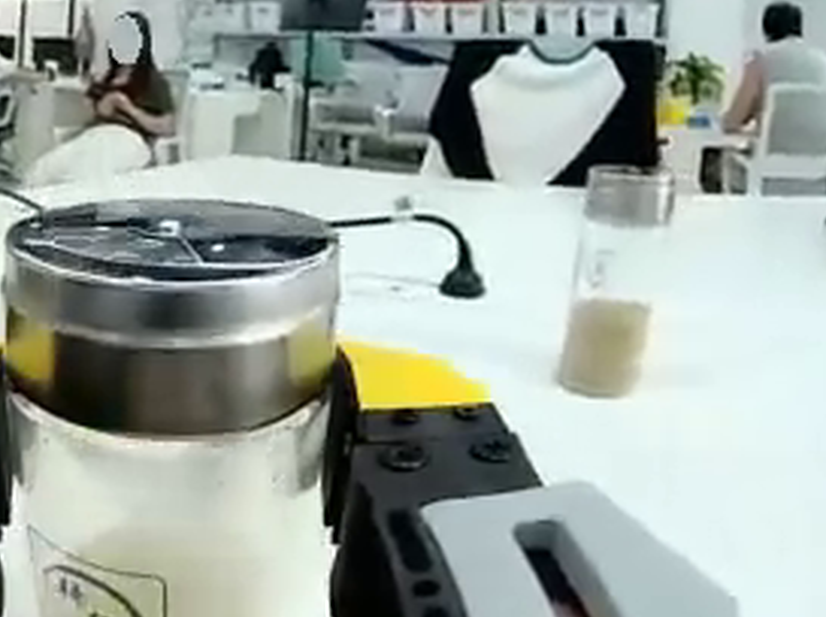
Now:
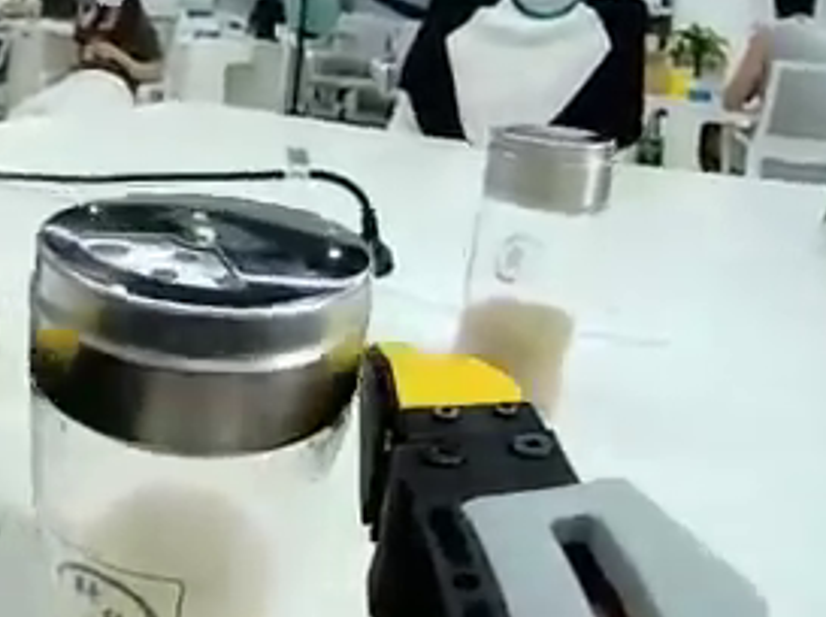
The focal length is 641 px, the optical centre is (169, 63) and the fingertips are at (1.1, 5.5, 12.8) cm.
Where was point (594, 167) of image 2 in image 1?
[672, 197]
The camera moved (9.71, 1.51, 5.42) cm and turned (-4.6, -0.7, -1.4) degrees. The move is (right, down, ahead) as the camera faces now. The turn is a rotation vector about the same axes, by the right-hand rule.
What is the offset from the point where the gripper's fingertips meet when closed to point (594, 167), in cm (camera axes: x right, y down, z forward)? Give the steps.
Same point in image 1: (672, 197)
Lens distortion: too large to triangulate
Estimated depth ~ 19.2 cm
Right of the camera ~ 15.3 cm
Down from the camera ~ 3.8 cm
From the fingertips = (right, down, depth) - fingertips = (15.3, 3.8, 19.2) - (1.1, 5.5, 12.8) = (14.2, -1.7, 6.4) cm
Between the fingers? no
